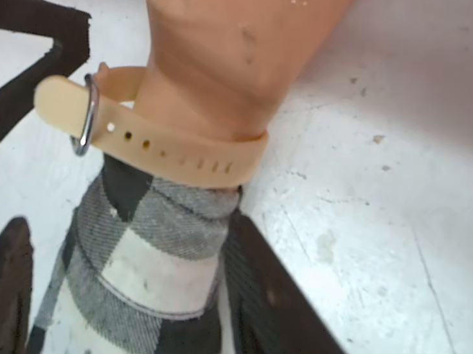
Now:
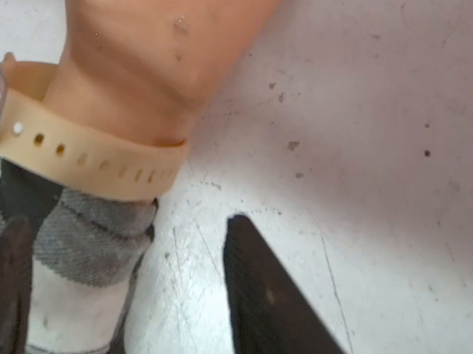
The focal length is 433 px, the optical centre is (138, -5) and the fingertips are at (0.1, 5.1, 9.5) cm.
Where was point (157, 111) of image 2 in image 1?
[233, 109]
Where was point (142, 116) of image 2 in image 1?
[220, 114]
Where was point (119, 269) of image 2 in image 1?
[207, 246]
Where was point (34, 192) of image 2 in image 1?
[130, 178]
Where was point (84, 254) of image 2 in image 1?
[175, 231]
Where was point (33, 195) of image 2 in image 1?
[129, 181]
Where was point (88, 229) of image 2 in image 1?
[177, 211]
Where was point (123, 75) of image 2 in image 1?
[200, 79]
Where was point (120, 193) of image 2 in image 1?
[200, 182]
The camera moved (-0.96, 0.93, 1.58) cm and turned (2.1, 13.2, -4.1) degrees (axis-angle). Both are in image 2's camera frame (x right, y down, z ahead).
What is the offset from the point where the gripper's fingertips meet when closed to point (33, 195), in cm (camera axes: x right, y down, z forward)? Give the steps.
Same point in image 1: (129, 181)
Lens distortion: small, but non-square pixels can throw off triangulation
Depth by eye ≈ 12.3 cm
Right of the camera ≈ -3.0 cm
Down from the camera ≈ 5.3 cm
Offset = (right, down, depth) − fingertips = (-3.0, 5.3, 12.3) − (0.1, 5.1, 9.5) = (-3.1, 0.2, 2.8) cm
Between the fingers? no
